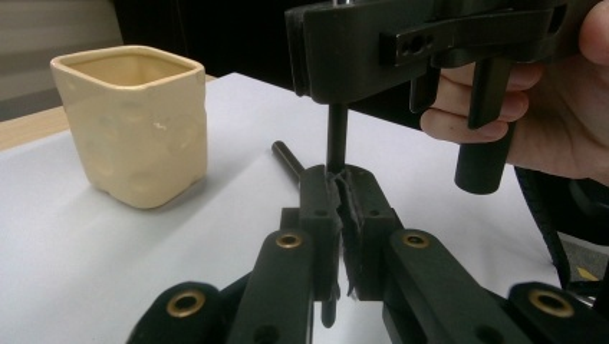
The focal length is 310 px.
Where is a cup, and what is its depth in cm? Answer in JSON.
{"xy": [112, 109], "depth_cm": 20.1}
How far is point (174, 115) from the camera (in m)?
0.23
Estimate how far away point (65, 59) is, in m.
0.22
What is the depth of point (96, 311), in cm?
18.6
